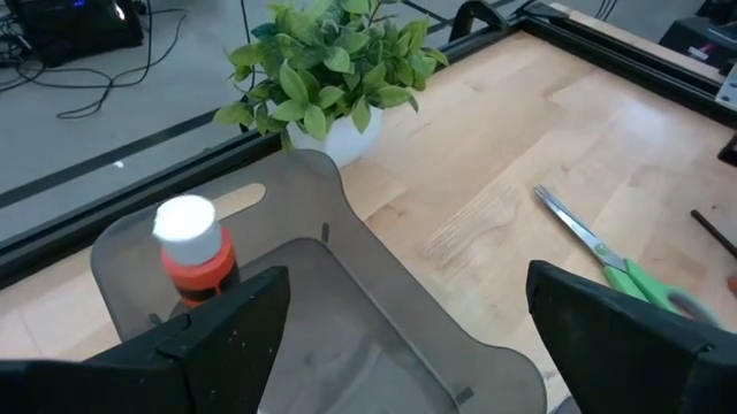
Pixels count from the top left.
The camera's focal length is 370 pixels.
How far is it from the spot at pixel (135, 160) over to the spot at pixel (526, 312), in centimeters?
159.0 centimeters.
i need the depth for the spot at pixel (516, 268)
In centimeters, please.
30.0 centimeters.
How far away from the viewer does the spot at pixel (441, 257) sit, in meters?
0.299 meters.
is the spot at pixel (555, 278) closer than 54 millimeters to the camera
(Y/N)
N.
